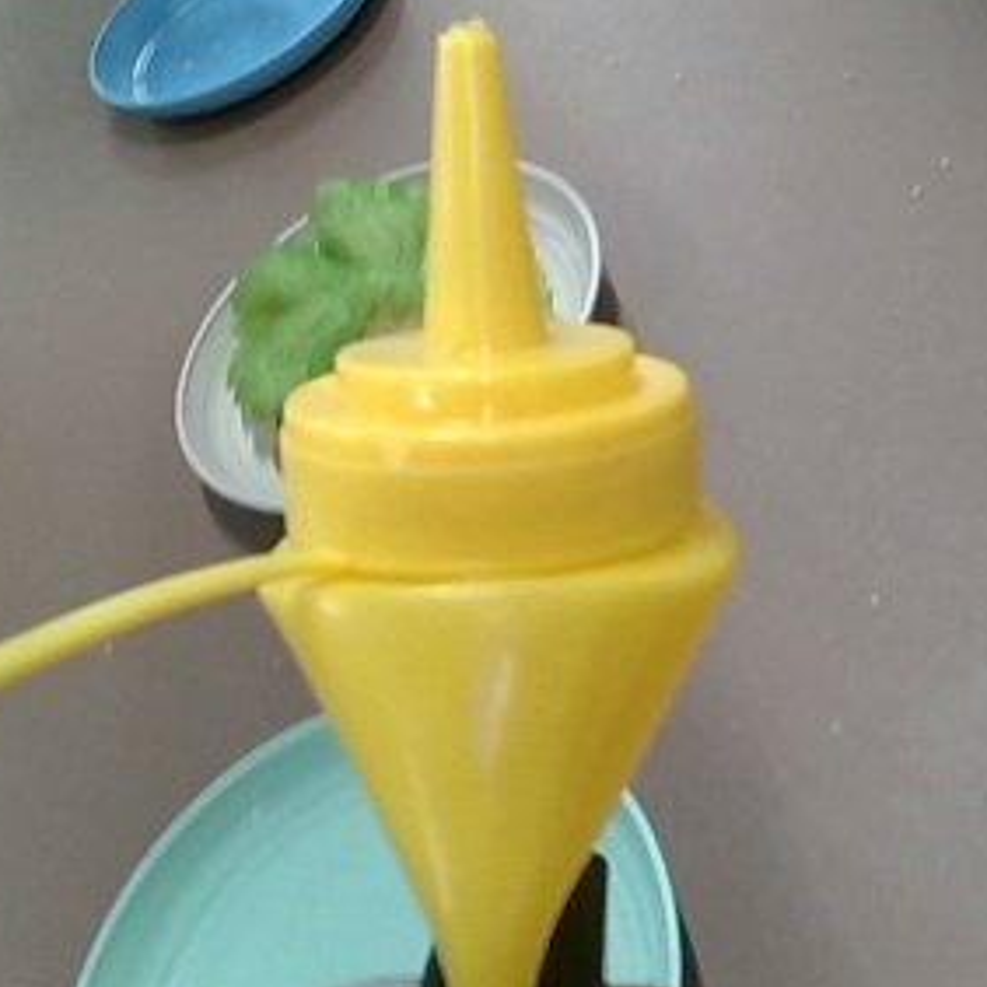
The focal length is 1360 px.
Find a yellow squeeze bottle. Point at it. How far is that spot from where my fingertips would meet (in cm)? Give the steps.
Where the fingertips would meet: at (539, 936), depth ≈ 16.4 cm
Yellow squeeze bottle: at (491, 463), depth ≈ 11.2 cm
Ahead = object depth − fingertip depth = 11.2 − 16.4 = -5.2 cm
Right of the fingertips ≈ 0.0 cm
Down from the fingertips ≈ -5.8 cm
Total distance = √(ahead² + right² + down²) = √((-5.2)² + 0.0² + (-5.8)²) = 7.8 cm
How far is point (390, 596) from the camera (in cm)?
11.2
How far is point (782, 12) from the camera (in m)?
0.67
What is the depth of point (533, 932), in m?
0.12
